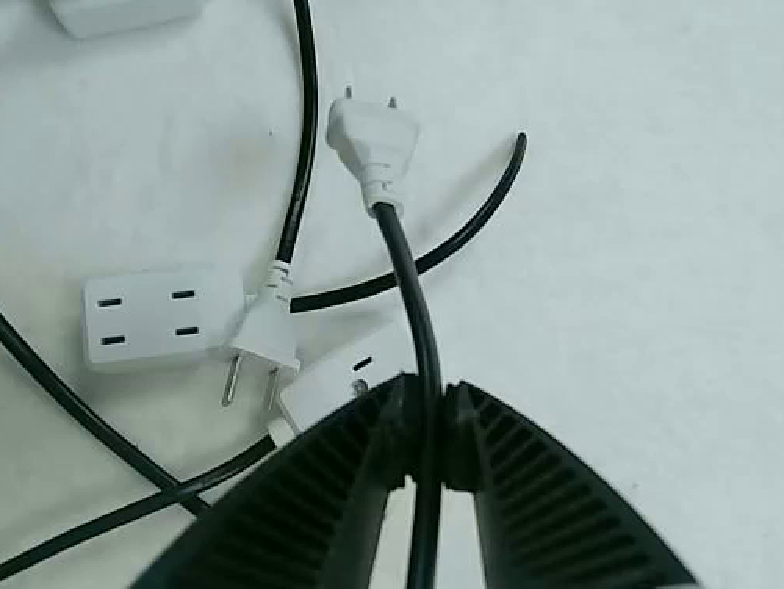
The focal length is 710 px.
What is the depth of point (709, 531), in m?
0.252
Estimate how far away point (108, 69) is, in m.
0.249
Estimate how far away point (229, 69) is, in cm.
25.6
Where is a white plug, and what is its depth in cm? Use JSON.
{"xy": [171, 317], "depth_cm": 21.9}
